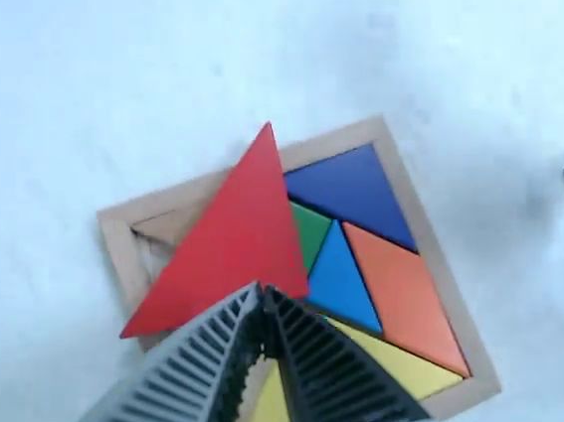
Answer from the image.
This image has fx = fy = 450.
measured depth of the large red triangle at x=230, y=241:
6.7 inches
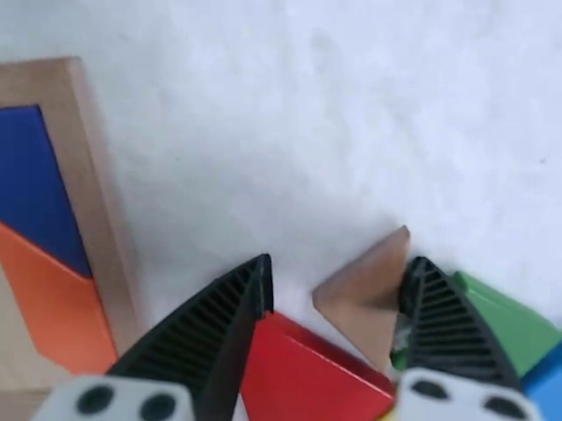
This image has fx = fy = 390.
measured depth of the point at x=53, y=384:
5.5 inches
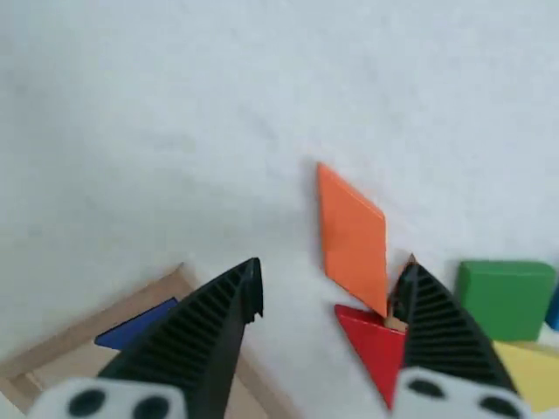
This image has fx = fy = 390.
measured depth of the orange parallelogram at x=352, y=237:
6.4 inches
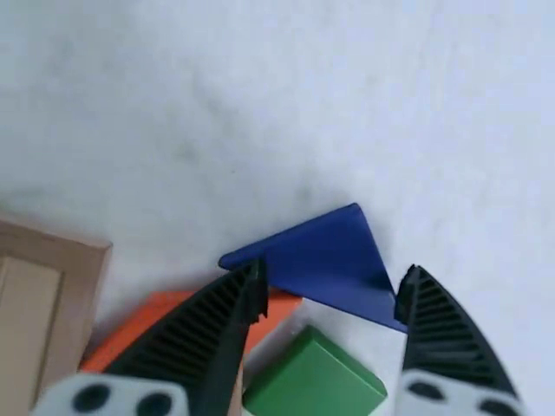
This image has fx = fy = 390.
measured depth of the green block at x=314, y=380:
5.5 inches
